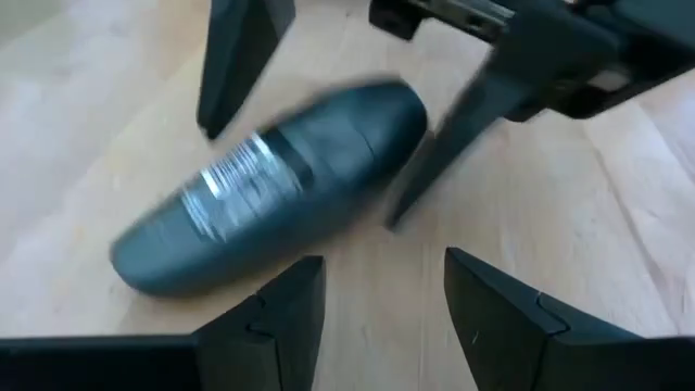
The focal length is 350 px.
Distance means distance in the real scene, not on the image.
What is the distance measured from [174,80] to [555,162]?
0.198 m

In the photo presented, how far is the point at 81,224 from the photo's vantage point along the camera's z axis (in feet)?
0.408

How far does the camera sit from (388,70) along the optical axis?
0.210m

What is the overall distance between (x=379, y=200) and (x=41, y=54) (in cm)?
20.0

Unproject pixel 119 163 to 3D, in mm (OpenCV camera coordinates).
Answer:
(-96, -15, 144)

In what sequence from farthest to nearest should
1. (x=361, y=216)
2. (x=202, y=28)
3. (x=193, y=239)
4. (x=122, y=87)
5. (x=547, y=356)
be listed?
(x=202, y=28) → (x=122, y=87) → (x=361, y=216) → (x=193, y=239) → (x=547, y=356)

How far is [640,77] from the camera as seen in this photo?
4.21 inches

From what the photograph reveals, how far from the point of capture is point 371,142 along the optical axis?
12.0 cm

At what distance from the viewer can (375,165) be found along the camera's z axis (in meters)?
0.120

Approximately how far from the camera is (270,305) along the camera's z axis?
2.71 inches

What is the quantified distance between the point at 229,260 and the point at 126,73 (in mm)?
141

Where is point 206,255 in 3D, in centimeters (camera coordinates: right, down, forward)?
(-4.3, 1.7, 10.5)

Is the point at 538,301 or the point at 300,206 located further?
the point at 300,206

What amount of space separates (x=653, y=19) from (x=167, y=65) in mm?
209

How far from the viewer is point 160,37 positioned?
0.211m

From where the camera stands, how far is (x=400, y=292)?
118 mm

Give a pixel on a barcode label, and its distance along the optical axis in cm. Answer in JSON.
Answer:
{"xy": [272, 186], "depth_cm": 11.1}

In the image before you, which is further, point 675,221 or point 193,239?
point 675,221
